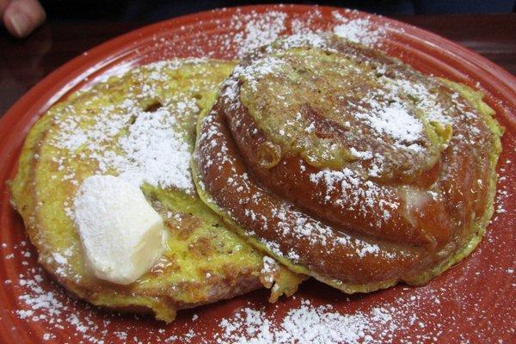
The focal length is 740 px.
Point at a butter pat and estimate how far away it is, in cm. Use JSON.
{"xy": [117, 229], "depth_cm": 27.6}
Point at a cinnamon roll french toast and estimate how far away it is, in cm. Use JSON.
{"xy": [350, 162], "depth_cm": 28.2}
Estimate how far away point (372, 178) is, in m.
0.281
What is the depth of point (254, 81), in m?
0.304
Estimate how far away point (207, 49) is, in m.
0.414
